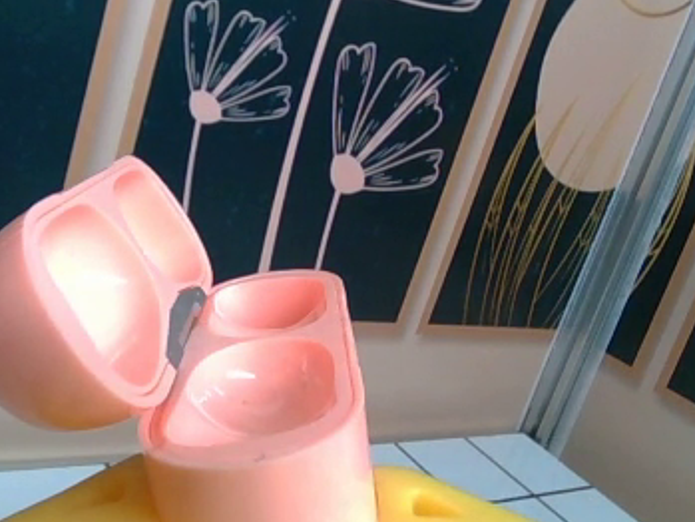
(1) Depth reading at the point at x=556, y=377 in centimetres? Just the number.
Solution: 94.7
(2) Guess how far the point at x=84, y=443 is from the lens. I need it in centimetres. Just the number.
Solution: 60.3
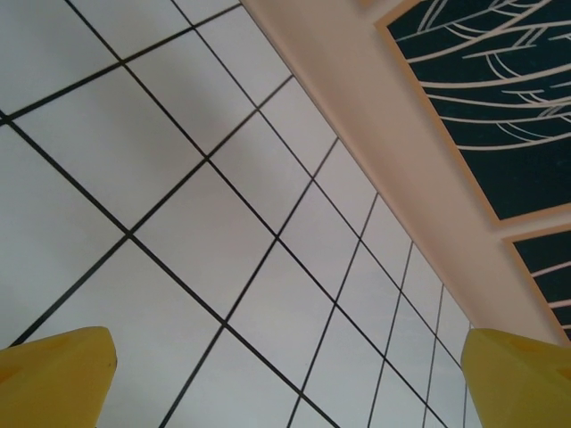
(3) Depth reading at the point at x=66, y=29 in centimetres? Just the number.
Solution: 25.7
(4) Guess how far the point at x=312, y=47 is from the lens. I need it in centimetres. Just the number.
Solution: 45.0
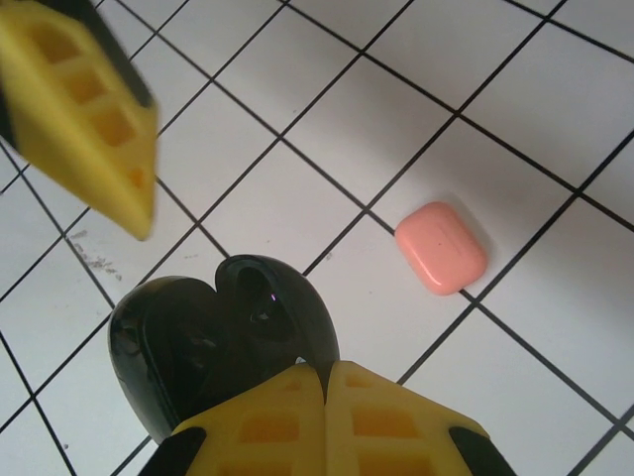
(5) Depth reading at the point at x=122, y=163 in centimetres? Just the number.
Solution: 10.4
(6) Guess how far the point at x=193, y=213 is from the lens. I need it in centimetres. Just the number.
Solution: 33.1
